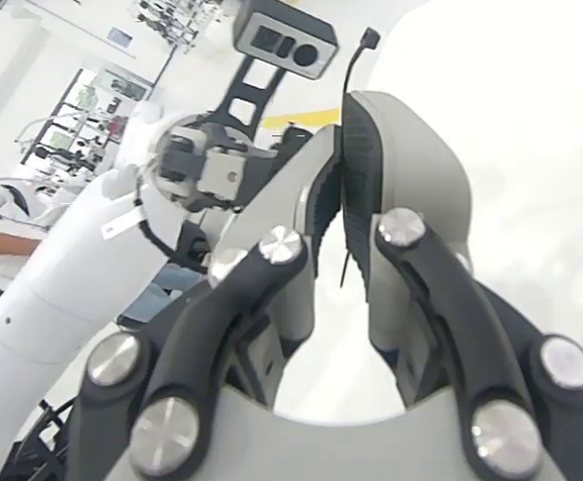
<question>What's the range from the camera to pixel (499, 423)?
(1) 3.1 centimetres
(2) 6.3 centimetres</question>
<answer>(2) 6.3 centimetres</answer>
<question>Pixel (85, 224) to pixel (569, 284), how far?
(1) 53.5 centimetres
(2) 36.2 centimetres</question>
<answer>(2) 36.2 centimetres</answer>
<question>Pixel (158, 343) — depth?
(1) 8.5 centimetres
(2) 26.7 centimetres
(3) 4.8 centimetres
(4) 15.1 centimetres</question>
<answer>(1) 8.5 centimetres</answer>
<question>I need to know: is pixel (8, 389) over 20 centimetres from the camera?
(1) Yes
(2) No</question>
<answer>(1) Yes</answer>
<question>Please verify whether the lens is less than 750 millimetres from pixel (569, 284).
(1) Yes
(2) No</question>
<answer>(1) Yes</answer>
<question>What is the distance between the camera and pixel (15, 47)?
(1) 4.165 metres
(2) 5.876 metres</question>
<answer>(2) 5.876 metres</answer>
